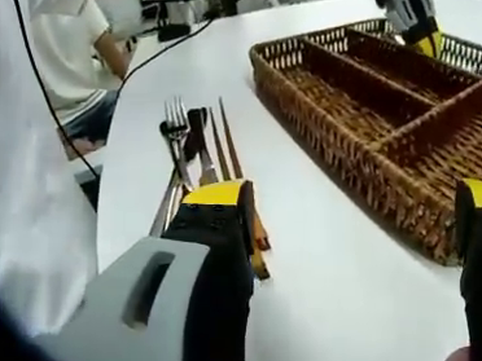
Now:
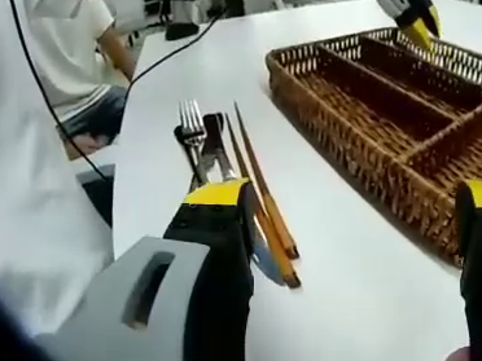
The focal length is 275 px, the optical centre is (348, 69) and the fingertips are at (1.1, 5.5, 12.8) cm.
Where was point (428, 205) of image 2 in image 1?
[402, 193]
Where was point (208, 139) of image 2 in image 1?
[191, 133]
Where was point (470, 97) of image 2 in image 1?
[455, 84]
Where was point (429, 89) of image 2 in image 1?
[416, 79]
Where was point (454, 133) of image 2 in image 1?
[433, 120]
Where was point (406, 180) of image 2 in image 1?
[377, 167]
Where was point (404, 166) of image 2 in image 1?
[376, 153]
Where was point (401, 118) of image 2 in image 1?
[382, 107]
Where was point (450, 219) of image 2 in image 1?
[426, 209]
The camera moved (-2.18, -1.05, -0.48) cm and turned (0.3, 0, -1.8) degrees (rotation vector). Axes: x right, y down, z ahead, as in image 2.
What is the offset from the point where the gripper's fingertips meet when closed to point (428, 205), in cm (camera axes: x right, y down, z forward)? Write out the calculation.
Match in image 1: (402, 193)
Lens distortion: too large to triangulate
Depth by eye ~ 15.7 cm
Right of the camera ~ 5.1 cm
Down from the camera ~ 8.8 cm
From the fingertips = (right, down, depth) - fingertips = (5.1, 8.8, 15.7) - (1.1, 5.5, 12.8) = (4.0, 3.3, 2.9) cm
Between the fingers? no
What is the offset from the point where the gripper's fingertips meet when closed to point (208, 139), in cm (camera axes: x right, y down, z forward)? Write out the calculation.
Match in image 1: (191, 133)
Lens distortion: too large to triangulate
Depth by eye ~ 26.3 cm
Right of the camera ~ -15.2 cm
Down from the camera ~ 7.6 cm
From the fingertips = (right, down, depth) - fingertips = (-15.2, 7.6, 26.3) - (1.1, 5.5, 12.8) = (-16.3, 2.1, 13.5) cm
Between the fingers? no
